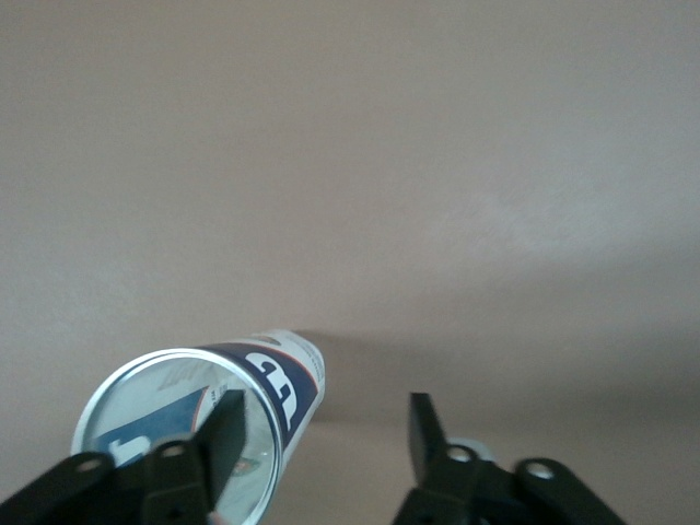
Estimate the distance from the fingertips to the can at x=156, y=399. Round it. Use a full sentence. The Euclidean distance from the gripper fingertips to the can at x=156, y=399 is 7 centimeters.
